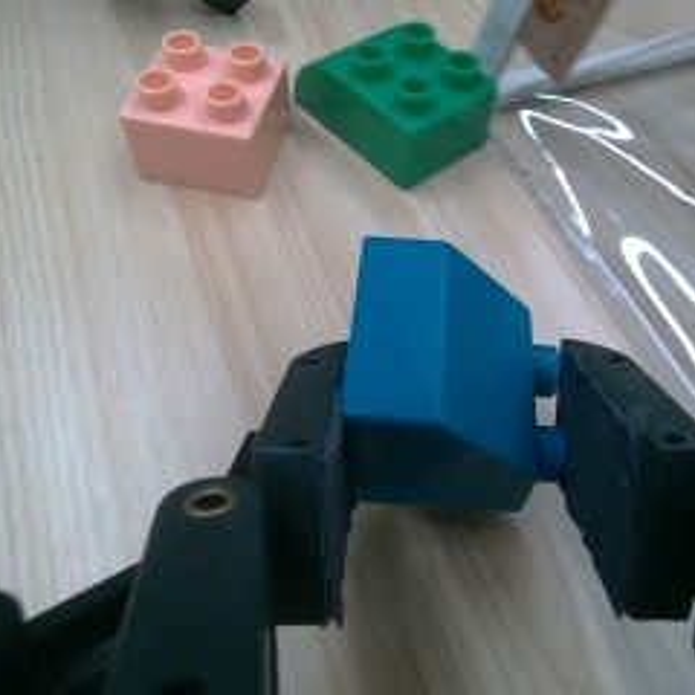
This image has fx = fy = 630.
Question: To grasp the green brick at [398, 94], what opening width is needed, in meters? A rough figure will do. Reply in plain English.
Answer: A grasp on the green brick at [398, 94] requires a jaw opening of about 0.04 m.

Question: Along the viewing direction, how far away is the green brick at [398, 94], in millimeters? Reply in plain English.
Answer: The distance from the camera to the green brick at [398, 94] is 150 mm.

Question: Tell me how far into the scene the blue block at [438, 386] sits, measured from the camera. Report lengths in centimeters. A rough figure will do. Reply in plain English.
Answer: Looking through the camera, the blue block at [438, 386] is about 8 cm away.

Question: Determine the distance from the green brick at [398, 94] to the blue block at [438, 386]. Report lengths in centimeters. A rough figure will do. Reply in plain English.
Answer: Measured point to point, the green brick at [398, 94] and the blue block at [438, 386] are 10 cm apart.

